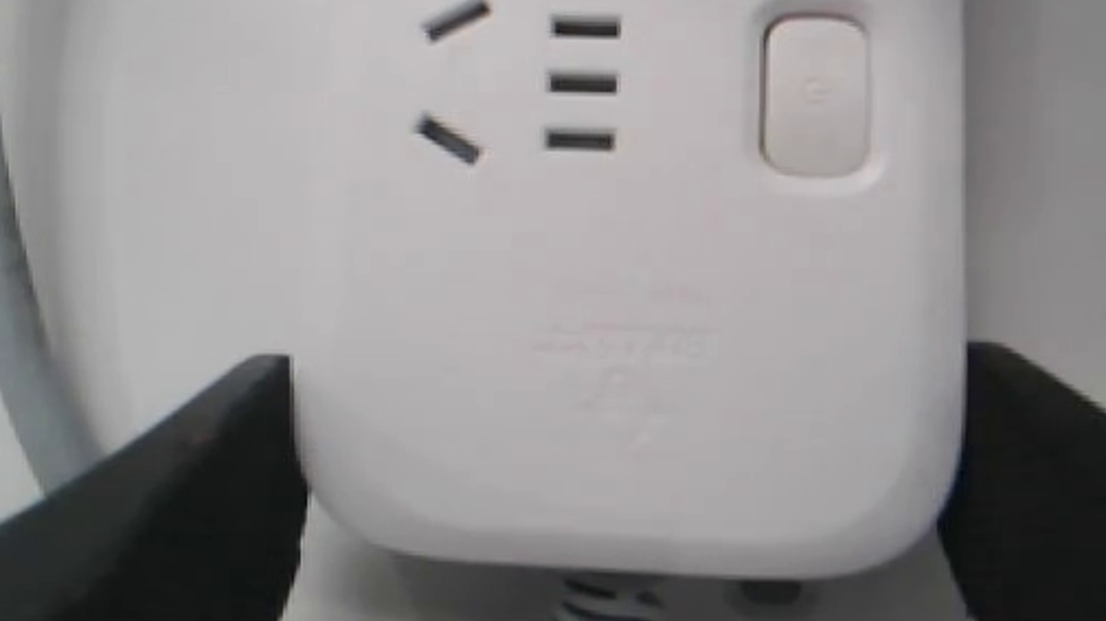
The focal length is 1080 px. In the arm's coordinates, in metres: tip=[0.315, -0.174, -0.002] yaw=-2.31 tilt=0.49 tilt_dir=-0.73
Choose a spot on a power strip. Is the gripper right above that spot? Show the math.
Power strip: pixel (633, 266)
Going straight down, the gripper lands at: (627, 471)
Error right in the picture ≈ 0.000 m
Error up in the picture ≈ 0.022 m
Picture right, in the arm's axes = (cos(yaw), sin(yaw)) = (cos(-2.31), sin(-2.31)) = (-0.674, -0.739)
Picture up, in the arm's axes = (-sin(yaw), cos(yaw)) = (0.739, -0.674)
Move = error right × picture right + error up × picture up = 0.000 × (-0.674, -0.739) + 0.022 × (0.739, -0.674) = (0.016, -0.015) m
Goal = tip + move = (0.315, -0.174) + (0.016, -0.015) = (0.331, -0.189) m
Distance to move = √(0.016² + (-0.015)²) = 0.022 m
Lined up (within 0.02 m)? 0.022 ≥ 0.02, so no
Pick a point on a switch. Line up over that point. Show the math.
Switch: pixel (815, 55)
Going straight down, the gripper lands at: (627, 471)
Error right in the picture ≈ 0.019 m
Error up in the picture ≈ 0.044 m
Picture right, in the arm's axes = (cos(yaw), sin(yaw)) = (cos(-2.31), sin(-2.31)) = (-0.674, -0.739)
Picture up, in the arm's axes = (-sin(yaw), cos(yaw)) = (0.739, -0.674)
Move = error right × picture right + error up × picture up = 0.019 × (-0.674, -0.739) + 0.044 × (0.739, -0.674) = (0.020, -0.044) m
Goal = tip + move = (0.315, -0.174) + (0.020, -0.044) = (0.335, -0.218) m
Distance to move = √(0.020² + (-0.044)²) = 0.048 m
Lined up before moving (within 0.02 m)? 0.048 ≥ 0.02, so no
